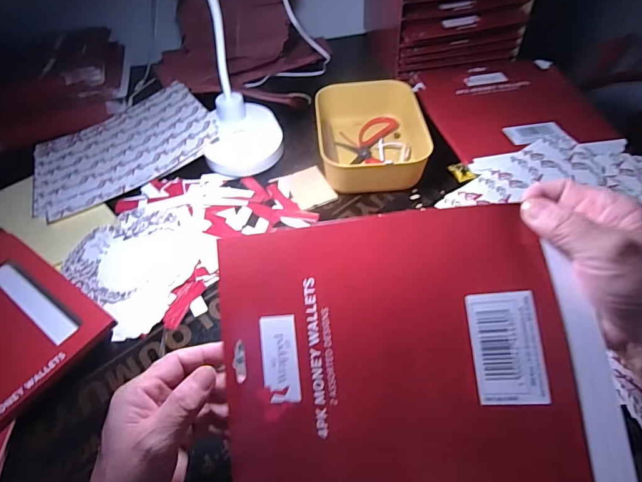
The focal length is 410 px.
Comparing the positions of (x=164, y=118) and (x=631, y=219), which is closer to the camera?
(x=631, y=219)

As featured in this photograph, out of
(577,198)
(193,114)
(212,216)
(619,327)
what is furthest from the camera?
(193,114)

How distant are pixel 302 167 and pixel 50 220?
0.35 metres

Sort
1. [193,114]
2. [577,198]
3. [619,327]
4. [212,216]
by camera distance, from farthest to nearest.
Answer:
[193,114]
[212,216]
[577,198]
[619,327]

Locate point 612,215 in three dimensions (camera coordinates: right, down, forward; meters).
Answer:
(0.182, -0.016, 0.274)

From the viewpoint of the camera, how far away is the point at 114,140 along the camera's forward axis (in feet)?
2.09

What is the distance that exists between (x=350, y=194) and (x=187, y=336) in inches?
10.71

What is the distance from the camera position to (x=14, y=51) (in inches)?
28.54

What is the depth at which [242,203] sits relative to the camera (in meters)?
0.55

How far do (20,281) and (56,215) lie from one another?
0.13 m

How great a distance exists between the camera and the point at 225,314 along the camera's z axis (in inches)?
12.54

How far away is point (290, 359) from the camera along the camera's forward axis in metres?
0.30

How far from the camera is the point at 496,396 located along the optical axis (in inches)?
10.70

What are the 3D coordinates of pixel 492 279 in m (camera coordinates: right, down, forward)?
(0.117, 0.027, 0.292)

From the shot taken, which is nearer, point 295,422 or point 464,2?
point 295,422

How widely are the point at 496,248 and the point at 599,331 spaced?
0.08 metres

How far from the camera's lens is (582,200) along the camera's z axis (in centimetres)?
29.2

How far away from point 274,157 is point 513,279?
40.1cm

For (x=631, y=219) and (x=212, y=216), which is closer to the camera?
(x=631, y=219)

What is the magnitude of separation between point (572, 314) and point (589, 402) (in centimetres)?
5.3

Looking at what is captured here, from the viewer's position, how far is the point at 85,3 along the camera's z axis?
82.1cm

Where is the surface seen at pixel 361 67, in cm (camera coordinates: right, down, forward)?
(8.7, -38.7, 93.2)

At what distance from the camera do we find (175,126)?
24.78 inches
